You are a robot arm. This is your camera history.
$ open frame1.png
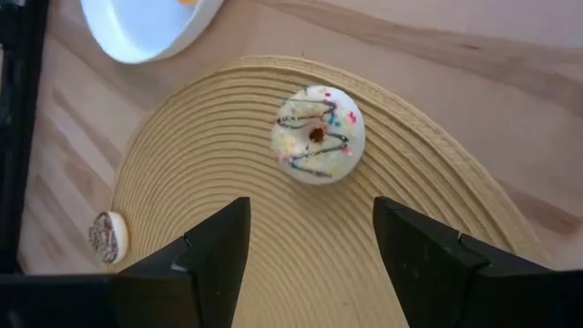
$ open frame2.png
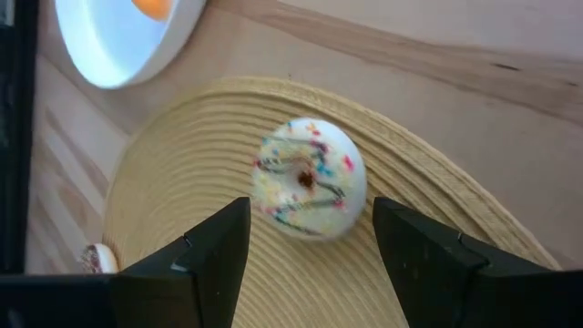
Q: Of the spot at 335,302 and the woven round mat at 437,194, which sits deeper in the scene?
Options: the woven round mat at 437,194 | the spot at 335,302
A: the spot at 335,302
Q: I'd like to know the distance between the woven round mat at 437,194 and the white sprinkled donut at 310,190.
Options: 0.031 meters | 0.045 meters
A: 0.045 meters
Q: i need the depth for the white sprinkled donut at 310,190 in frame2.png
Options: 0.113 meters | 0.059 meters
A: 0.113 meters
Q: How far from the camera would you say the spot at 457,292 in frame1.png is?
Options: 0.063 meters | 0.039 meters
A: 0.063 meters
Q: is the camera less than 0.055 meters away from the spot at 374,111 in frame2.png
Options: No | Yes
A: No
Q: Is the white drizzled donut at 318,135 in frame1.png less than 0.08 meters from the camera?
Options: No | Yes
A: No
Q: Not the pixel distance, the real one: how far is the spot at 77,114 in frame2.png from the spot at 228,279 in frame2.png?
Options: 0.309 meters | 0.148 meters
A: 0.309 meters
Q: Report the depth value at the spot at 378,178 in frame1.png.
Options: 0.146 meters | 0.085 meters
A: 0.146 meters
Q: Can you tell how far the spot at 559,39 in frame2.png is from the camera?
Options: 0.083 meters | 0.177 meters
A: 0.083 meters
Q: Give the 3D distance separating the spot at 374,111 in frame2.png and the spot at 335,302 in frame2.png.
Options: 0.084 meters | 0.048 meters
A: 0.084 meters
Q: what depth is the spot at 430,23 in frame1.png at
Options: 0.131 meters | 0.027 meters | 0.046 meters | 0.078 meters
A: 0.131 meters
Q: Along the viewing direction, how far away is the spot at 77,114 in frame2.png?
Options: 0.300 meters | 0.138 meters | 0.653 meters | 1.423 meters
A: 0.300 meters
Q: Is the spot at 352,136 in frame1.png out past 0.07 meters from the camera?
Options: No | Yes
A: Yes
